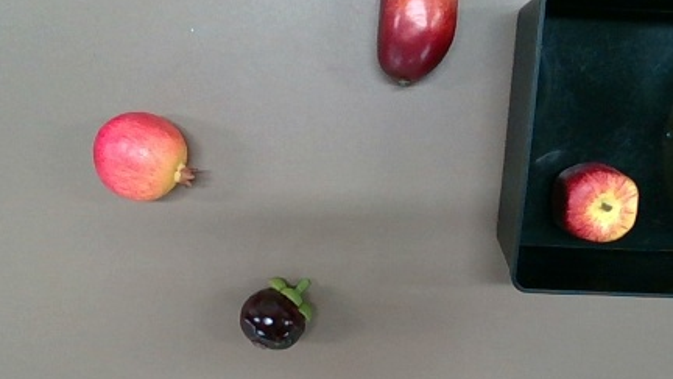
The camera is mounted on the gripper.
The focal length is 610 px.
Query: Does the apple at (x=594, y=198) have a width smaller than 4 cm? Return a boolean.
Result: False
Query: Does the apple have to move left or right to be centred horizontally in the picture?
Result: left
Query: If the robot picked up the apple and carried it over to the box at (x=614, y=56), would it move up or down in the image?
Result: up
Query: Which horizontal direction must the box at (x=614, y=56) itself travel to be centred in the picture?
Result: left
